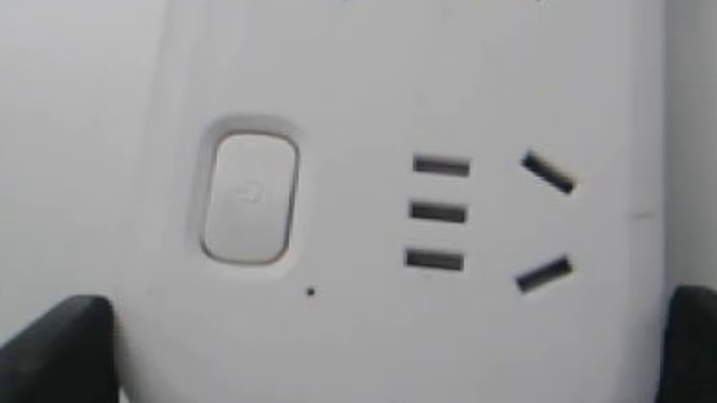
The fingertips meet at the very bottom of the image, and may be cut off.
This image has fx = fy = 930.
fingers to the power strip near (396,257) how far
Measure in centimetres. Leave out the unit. 2.4
